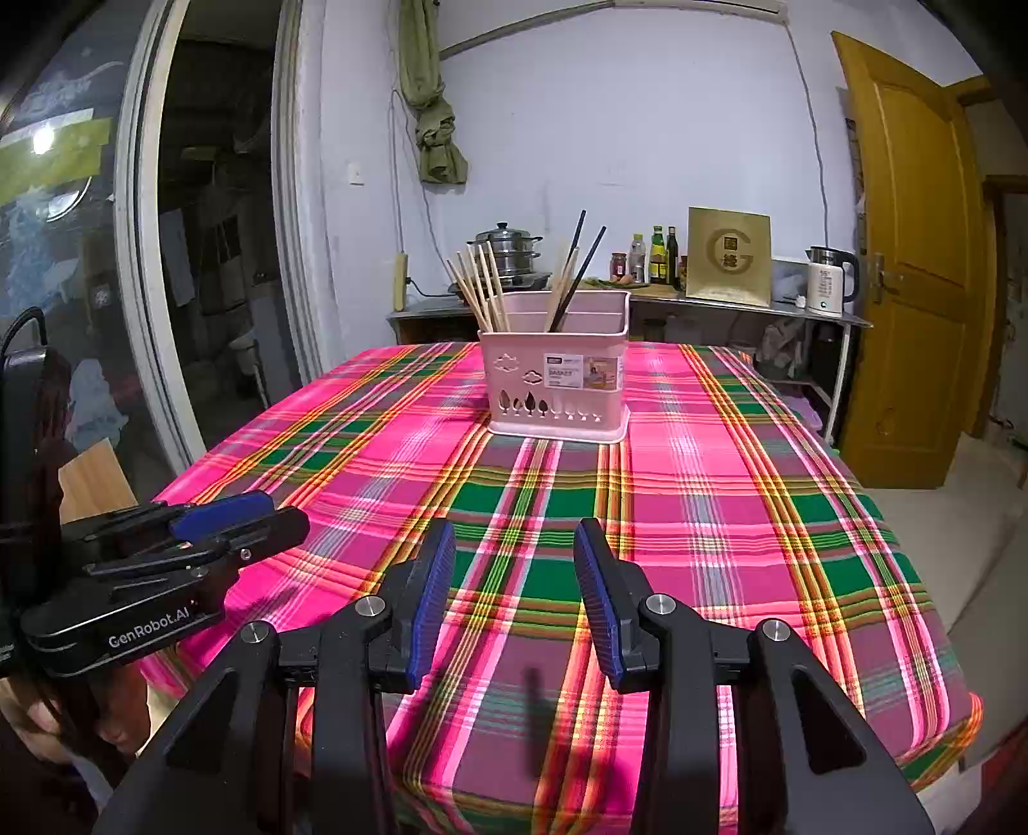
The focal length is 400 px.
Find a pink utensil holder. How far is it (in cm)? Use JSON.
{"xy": [558, 386], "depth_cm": 37.9}
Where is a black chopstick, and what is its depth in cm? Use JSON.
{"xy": [562, 308], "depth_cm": 38.2}
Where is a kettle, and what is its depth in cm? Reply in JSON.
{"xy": [826, 277], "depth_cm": 91.6}
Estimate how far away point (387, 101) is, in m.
1.16
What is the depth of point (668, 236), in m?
1.41
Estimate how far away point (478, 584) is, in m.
0.24
